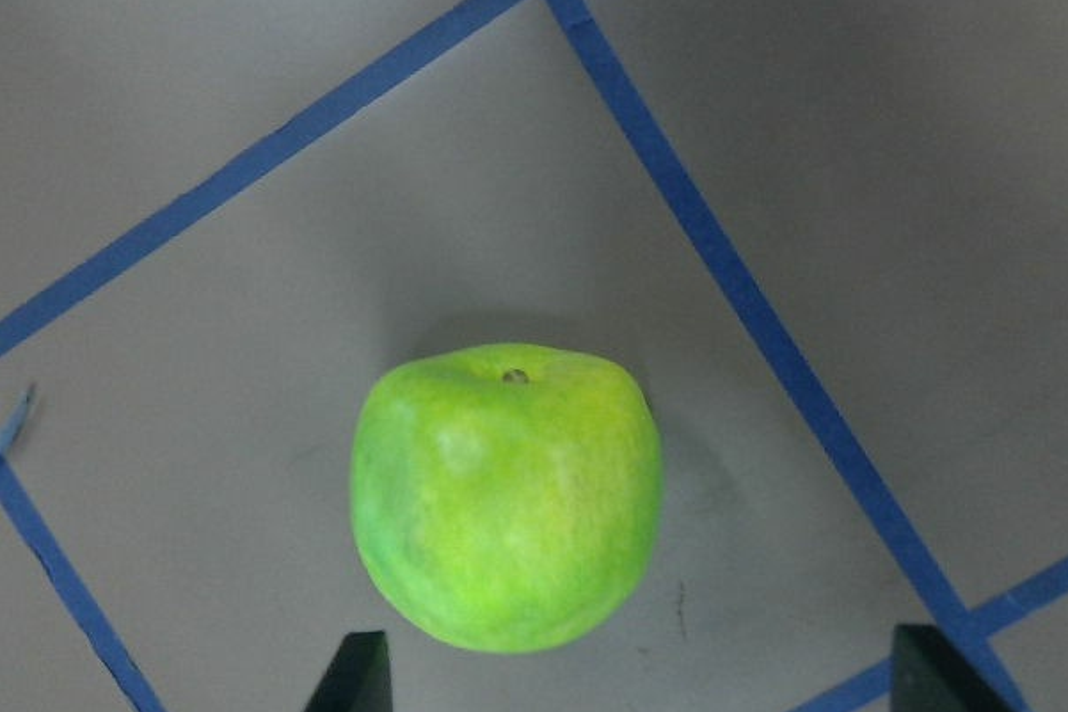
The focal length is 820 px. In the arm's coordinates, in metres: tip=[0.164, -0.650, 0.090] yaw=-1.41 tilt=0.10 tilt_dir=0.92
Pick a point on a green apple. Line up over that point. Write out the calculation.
Green apple: at (505, 471)
Where the gripper would land: (636, 584)
Offset right in the picture ~ -0.029 m
Offset up in the picture ~ 0.030 m
Picture right, in the arm's axes = (cos(yaw), sin(yaw)) = (cos(-1.41), sin(-1.41)) = (0.160, -0.987)
Picture up, in the arm's axes = (-sin(yaw), cos(yaw)) = (0.987, 0.160)
Move = offset right * picture right + offset up * picture up = -0.029 * (0.160, -0.987) + 0.030 * (0.987, 0.160) = (0.025, 0.033) m
Goal = tip + move = (0.164, -0.650) + (0.025, 0.033) = (0.189, -0.617) m
Length of the move = sqrt(0.025**2 + 0.033**2) = 0.041 m
Lined up before moving (within 0.02 m)? 0.041 >= 0.02, so no
